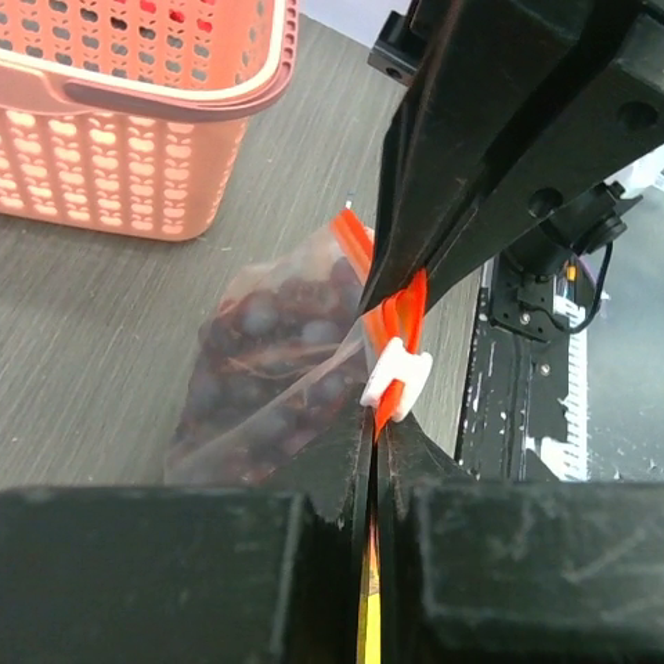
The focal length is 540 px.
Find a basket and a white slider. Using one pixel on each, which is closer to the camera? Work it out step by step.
Basket: pixel (93, 114), depth ≈ 31.3 cm
White slider: pixel (397, 365), depth ≈ 12.7 cm
Comparison: 12.7 < 31.3
Answer: white slider
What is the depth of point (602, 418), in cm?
53.4
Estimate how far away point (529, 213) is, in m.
0.140
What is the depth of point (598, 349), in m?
0.579
